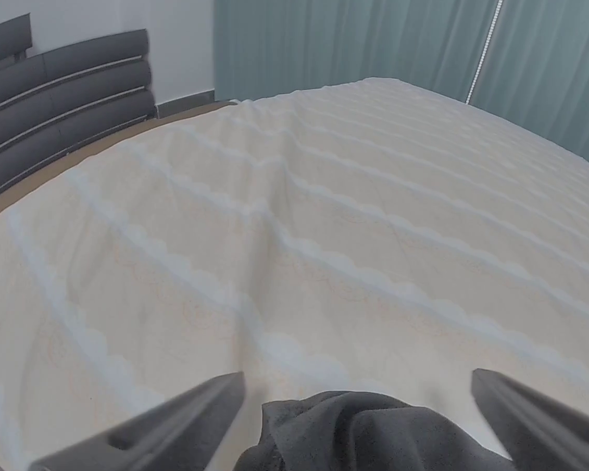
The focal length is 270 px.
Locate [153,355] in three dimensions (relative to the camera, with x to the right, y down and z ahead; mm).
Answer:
(-80, 65, 139)

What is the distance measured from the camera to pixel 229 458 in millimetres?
99

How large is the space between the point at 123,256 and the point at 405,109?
0.60 meters

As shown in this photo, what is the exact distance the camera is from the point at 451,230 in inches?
8.76

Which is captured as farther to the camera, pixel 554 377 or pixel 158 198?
pixel 158 198

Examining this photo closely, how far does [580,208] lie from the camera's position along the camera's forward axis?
0.952ft

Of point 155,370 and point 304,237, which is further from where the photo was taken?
point 304,237

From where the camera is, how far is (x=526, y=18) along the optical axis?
0.65 meters

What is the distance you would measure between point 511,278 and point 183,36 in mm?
2004

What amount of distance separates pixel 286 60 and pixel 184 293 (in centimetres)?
170.1

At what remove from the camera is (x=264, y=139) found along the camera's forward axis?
13.44 inches

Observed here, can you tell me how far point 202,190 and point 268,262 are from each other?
11.3 cm

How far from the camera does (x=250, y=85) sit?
1749 millimetres

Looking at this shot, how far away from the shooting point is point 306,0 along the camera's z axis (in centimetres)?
119.6

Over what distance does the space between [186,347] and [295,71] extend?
1.71 metres

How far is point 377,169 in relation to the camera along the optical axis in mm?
305

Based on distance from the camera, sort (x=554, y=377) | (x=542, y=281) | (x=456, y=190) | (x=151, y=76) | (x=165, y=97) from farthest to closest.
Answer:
(x=165, y=97), (x=151, y=76), (x=456, y=190), (x=542, y=281), (x=554, y=377)

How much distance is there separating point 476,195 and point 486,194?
0.02 metres

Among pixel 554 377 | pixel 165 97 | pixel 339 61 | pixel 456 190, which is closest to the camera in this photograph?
pixel 554 377

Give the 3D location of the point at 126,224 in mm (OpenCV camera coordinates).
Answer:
(-143, -10, 218)

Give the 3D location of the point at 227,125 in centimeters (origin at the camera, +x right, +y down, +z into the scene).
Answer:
(-9.8, -15.4, 37.5)

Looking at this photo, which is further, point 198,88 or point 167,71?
point 198,88

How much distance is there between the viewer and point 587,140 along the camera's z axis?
72.2 centimetres
